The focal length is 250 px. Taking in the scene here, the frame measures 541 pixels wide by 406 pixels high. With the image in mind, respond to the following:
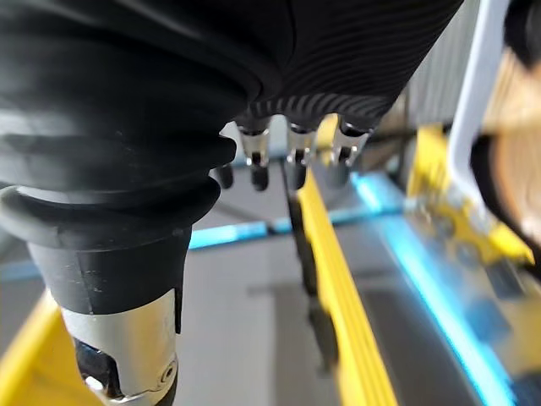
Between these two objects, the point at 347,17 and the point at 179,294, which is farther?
the point at 179,294

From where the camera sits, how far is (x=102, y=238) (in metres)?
0.056

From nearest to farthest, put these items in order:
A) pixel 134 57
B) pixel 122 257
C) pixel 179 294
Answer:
1. pixel 134 57
2. pixel 122 257
3. pixel 179 294

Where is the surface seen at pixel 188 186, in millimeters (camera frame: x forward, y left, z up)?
(68, 20, 7)

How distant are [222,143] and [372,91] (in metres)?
0.051

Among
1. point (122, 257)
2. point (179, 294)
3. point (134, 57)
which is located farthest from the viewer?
point (179, 294)

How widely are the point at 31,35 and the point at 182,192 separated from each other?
3.9cm

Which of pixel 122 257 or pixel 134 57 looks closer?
pixel 134 57

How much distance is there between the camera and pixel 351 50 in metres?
0.065

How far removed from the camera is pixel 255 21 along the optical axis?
52 millimetres

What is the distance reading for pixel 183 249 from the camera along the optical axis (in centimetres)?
7.9

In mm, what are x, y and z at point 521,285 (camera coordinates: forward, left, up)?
(624, -620, -170)

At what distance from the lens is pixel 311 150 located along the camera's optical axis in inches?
6.17

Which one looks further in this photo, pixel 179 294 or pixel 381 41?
pixel 179 294

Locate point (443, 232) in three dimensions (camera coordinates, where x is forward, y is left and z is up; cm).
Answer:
(87.5, -60.0, -5.7)

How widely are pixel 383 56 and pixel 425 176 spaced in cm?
102.3

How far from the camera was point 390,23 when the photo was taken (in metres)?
0.057

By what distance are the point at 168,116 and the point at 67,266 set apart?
0.140 ft

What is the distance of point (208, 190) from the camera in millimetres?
74

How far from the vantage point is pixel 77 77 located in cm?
4.0

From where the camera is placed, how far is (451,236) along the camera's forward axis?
0.840m

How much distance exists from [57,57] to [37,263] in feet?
0.164

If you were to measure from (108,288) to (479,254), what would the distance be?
944mm
